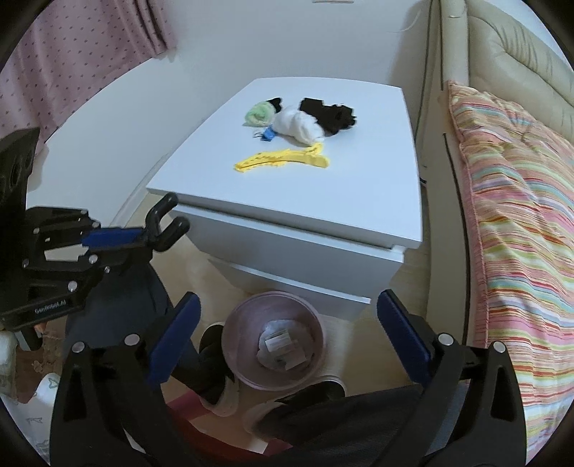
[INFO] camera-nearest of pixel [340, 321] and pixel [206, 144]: pixel [206, 144]
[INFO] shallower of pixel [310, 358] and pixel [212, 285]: pixel [310, 358]
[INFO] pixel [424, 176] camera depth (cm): 73.1
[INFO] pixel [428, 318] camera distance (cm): 44.9
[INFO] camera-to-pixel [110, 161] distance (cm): 77.5
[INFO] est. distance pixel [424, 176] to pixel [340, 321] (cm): 63.2
